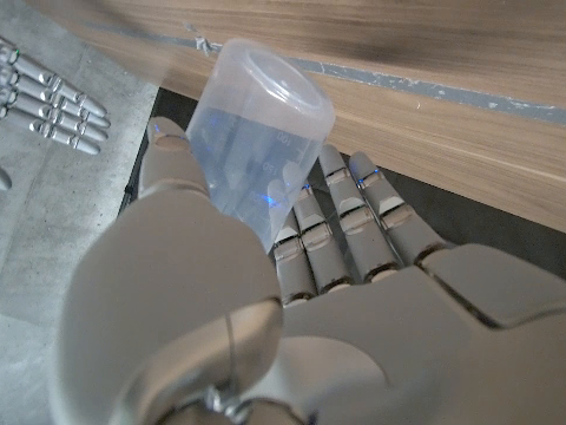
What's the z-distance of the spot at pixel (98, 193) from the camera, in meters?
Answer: I'd say 0.947 metres.
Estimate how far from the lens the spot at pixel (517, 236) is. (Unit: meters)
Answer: Maybe 0.365 metres.
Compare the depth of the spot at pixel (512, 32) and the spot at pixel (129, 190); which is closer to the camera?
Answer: Closer: the spot at pixel (512, 32)
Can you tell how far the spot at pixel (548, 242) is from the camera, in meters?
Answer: About 0.348 metres from the camera.
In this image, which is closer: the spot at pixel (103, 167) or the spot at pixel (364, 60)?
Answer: The spot at pixel (364, 60) is the nearer one.
